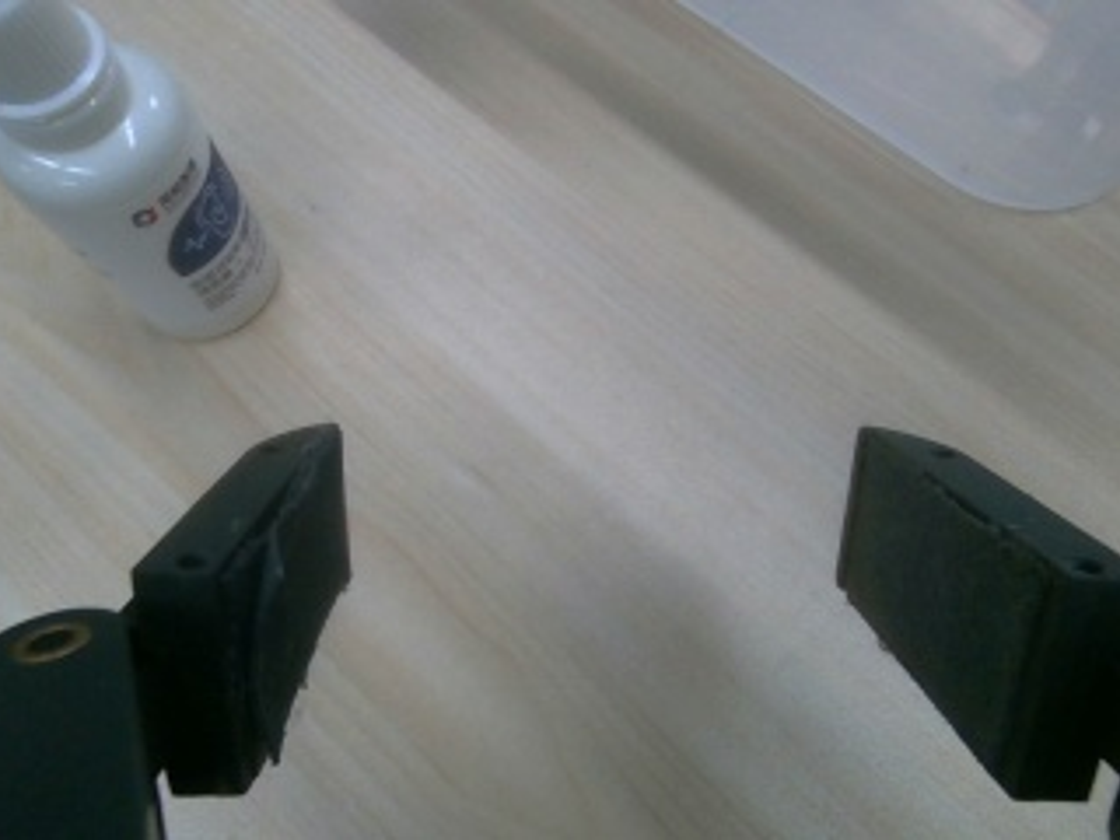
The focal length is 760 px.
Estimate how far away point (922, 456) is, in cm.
8.6
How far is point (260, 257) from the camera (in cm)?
15.0
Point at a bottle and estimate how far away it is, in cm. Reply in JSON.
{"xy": [120, 180], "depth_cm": 11.2}
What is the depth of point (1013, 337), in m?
0.154
